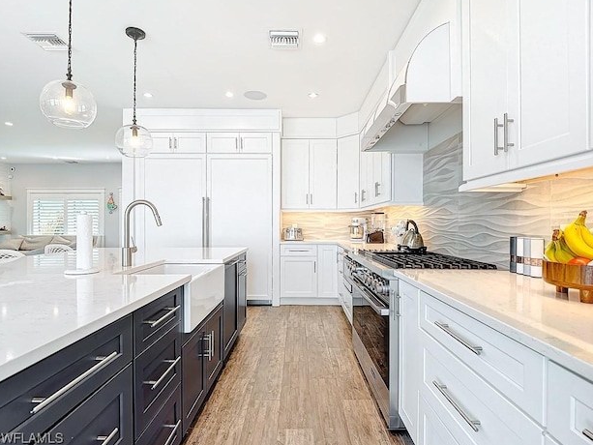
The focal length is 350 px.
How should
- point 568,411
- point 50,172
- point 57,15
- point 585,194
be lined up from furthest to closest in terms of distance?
point 50,172 → point 57,15 → point 585,194 → point 568,411

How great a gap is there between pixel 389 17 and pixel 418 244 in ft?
5.80

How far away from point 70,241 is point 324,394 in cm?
871

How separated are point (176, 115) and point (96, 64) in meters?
1.44

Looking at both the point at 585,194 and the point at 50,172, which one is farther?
the point at 50,172

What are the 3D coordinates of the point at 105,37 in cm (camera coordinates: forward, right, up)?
(300, -164, 159)

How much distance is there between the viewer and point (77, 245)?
1709mm

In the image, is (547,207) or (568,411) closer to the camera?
(568,411)

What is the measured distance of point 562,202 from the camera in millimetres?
1503

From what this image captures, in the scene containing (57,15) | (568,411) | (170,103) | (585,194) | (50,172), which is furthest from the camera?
(50,172)

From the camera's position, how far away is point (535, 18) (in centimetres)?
114

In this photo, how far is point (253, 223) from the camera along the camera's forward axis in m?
4.97

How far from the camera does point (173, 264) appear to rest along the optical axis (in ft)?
8.66

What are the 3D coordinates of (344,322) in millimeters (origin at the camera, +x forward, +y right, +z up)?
(4119, 571, -1179)

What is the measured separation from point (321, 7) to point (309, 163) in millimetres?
2780

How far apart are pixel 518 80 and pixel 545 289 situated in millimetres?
773

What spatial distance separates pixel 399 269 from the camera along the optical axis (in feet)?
6.30

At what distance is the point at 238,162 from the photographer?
494 cm

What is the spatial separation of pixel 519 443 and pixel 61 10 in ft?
11.8

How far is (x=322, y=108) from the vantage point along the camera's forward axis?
4.83 meters

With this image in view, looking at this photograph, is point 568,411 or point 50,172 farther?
point 50,172

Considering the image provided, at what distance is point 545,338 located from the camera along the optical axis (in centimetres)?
77

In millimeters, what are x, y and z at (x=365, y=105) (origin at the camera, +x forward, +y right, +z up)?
(4450, 880, 1492)
